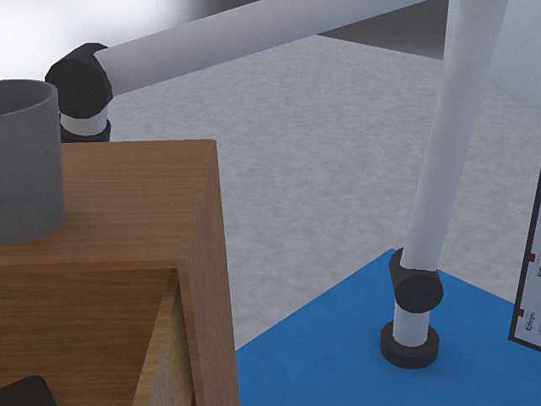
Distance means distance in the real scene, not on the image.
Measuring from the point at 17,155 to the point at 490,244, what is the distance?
8.486 ft

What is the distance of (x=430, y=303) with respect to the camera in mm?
948

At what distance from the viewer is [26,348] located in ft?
1.545

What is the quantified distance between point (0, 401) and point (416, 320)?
69.8 centimetres

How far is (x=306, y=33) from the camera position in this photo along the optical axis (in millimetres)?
758

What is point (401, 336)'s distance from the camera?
1.009 metres

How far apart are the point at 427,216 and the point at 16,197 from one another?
25.42 inches

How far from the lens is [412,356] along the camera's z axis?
0.993m

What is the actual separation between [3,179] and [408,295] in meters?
0.707

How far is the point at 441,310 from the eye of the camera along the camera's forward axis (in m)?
1.144

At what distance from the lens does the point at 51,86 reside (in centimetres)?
40.0

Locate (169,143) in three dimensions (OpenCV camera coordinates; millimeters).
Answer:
(-91, -54, 544)

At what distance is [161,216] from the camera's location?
1.392 feet

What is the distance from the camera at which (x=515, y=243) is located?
2.668m

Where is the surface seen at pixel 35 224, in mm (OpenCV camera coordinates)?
(-154, 14, 399)

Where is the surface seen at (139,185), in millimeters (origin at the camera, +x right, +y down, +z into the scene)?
(-102, -13, 470)
